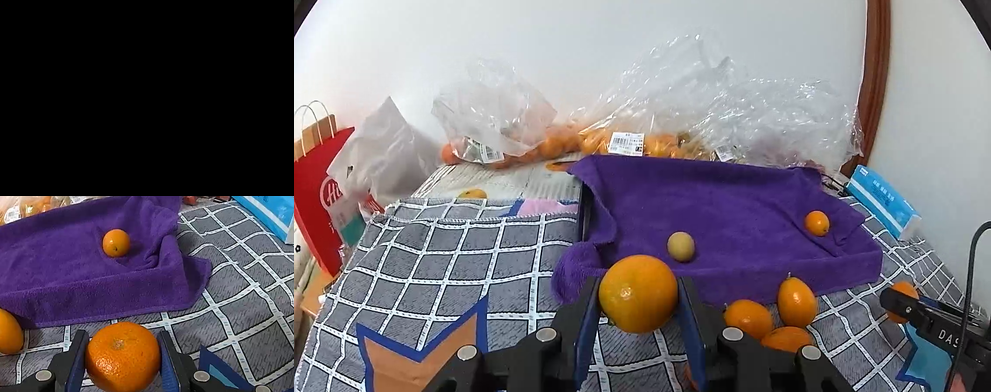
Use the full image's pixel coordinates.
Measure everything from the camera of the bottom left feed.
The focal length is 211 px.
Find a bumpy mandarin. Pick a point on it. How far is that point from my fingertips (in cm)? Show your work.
Where the fingertips would meet: at (124, 341), depth ≈ 12.9 cm
Bumpy mandarin: at (123, 358), depth ≈ 9.1 cm
Ahead = object depth - fingertip depth = 9.1 - 12.9 = -3.8 cm
Right of the fingertips ≈ -0.1 cm
Down from the fingertips ≈ -0.2 cm
Distance = sqrt(ahead^2 + right^2 + down^2) = sqrt((-3.8)^2 + (-0.1)^2 + (-0.2)^2) = 3.8 cm
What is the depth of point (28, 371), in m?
0.15
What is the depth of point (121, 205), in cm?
31.3
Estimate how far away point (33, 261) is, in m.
0.27
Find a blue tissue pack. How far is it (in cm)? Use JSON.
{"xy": [276, 204], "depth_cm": 19.7}
